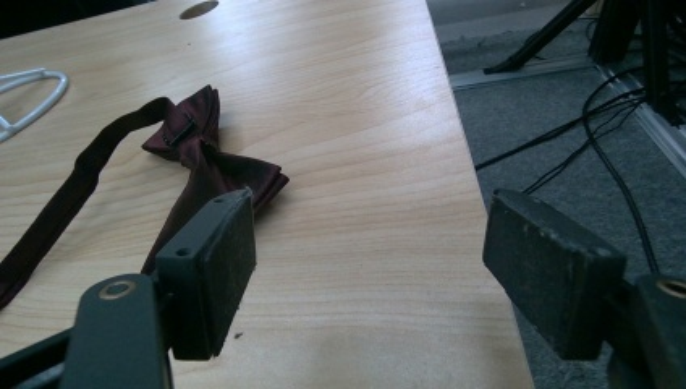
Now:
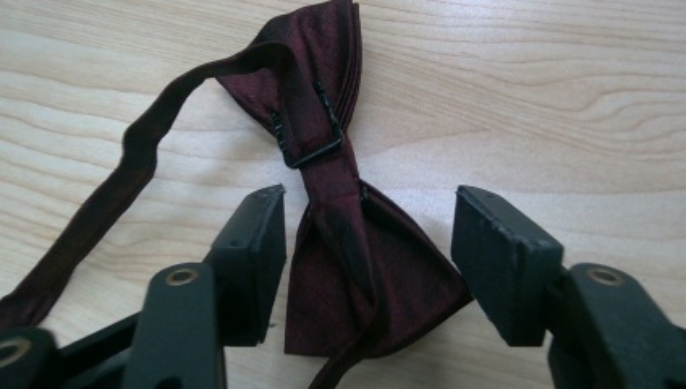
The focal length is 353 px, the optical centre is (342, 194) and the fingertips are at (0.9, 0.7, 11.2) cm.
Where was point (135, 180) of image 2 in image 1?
[82, 190]
